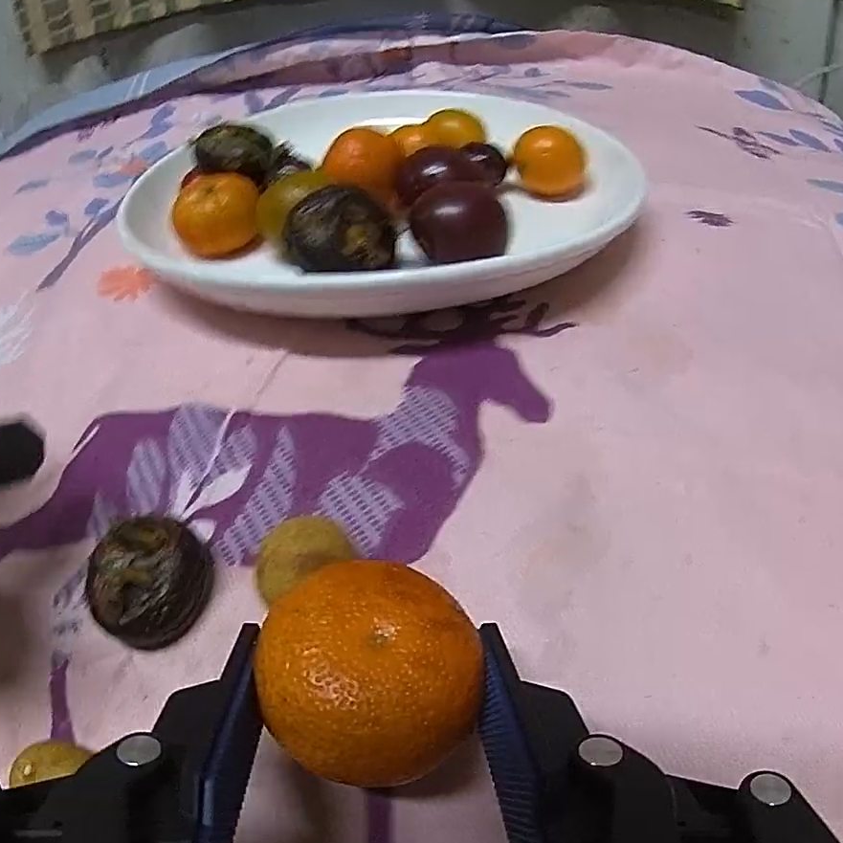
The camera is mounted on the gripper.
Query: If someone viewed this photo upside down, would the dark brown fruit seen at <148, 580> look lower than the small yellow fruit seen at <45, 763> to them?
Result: Yes.
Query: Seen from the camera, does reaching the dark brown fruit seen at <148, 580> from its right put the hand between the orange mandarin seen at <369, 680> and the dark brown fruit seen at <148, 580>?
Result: Yes.
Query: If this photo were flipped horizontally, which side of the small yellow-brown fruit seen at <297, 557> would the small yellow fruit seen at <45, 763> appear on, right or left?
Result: Right.
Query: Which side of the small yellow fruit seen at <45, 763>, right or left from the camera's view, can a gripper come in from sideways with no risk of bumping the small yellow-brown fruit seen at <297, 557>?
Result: Left.
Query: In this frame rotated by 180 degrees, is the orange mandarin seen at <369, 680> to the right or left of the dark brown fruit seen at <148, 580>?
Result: Left.
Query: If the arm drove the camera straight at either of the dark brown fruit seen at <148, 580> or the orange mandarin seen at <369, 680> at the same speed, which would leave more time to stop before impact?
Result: The dark brown fruit.
